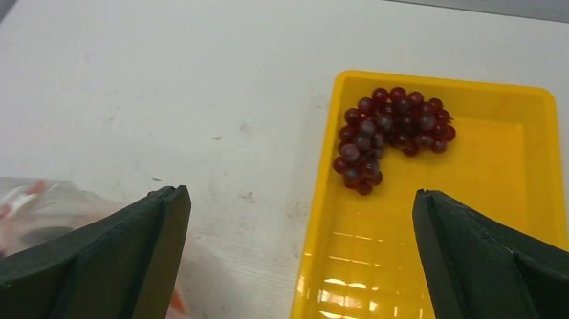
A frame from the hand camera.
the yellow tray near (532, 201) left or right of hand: right
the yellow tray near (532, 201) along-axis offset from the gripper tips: 159 millimeters
